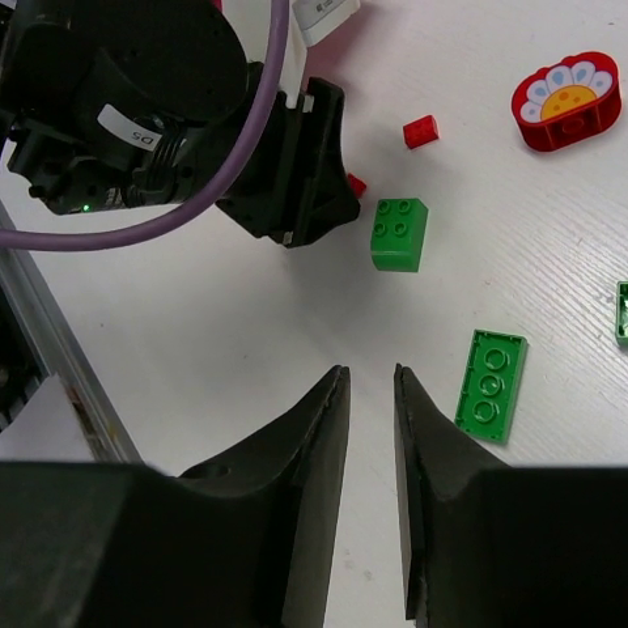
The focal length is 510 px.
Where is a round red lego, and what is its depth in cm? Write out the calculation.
Position in the image: (568, 101)
Endpoints: (556, 65), (583, 139)
Apparent span = √((583 − 556)² + (139 − 65)²) = 79 px
True span ≈ 4.8 cm
Depth = focal length × true span / apparent span = 510 × 4.8 / 79 = 31.0 cm
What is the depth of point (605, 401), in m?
0.287
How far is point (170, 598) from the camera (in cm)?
3.8
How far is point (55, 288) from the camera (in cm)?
56.3
